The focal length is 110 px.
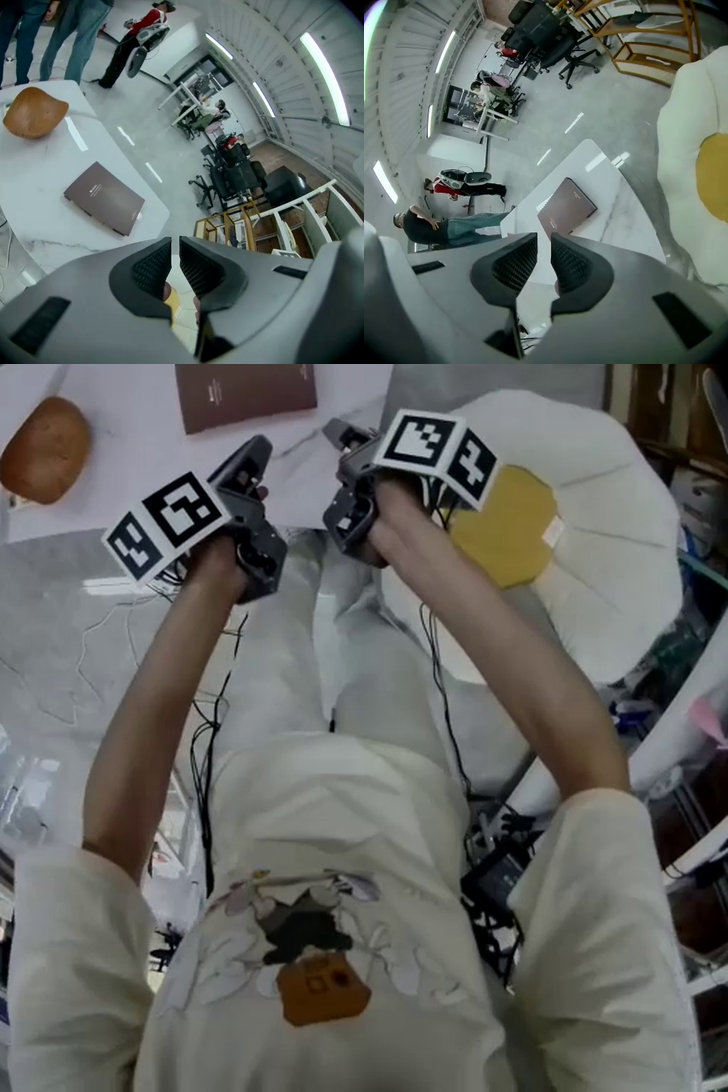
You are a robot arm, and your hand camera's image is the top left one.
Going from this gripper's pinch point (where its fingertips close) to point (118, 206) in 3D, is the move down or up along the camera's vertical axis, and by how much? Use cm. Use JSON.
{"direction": "down", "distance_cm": 3.4}

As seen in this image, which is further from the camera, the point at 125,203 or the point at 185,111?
the point at 185,111

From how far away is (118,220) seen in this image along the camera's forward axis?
0.32m

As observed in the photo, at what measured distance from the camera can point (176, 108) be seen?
3.11 meters

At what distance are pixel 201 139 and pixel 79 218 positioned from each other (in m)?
4.31

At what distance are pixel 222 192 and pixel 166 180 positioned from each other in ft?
2.75

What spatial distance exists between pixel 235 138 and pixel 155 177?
3.41m

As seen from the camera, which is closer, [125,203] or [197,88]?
[125,203]

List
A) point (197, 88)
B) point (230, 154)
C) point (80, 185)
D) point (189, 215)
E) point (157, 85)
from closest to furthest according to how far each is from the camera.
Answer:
1. point (80, 185)
2. point (189, 215)
3. point (197, 88)
4. point (230, 154)
5. point (157, 85)

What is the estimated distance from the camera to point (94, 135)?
38.0cm

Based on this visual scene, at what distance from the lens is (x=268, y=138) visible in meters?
4.25

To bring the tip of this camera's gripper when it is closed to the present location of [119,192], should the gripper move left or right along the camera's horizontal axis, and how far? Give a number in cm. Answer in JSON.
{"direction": "left", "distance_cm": 23.3}

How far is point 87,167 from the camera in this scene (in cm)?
31.5

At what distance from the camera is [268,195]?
1.76 metres

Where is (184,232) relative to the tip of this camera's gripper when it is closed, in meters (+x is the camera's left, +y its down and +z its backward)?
(-0.033, 0.564, -1.140)

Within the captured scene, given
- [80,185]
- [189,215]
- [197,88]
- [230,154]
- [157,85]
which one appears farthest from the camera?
[157,85]

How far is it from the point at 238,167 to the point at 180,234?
4.951 feet

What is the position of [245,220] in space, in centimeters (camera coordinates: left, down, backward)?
(-66.0, 39.8, -99.4)

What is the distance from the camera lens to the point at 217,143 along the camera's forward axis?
3.79 m

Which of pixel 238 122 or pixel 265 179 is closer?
pixel 265 179

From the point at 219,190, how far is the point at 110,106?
195.5cm

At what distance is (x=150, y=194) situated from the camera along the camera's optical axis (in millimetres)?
518

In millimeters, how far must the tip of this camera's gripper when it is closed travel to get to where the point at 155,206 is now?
427

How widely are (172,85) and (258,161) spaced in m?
5.71

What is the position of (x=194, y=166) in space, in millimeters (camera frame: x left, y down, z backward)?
(-273, -335, -2332)

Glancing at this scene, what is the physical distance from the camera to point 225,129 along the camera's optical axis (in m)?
4.99

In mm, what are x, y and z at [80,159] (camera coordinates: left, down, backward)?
(380, -89, -304)
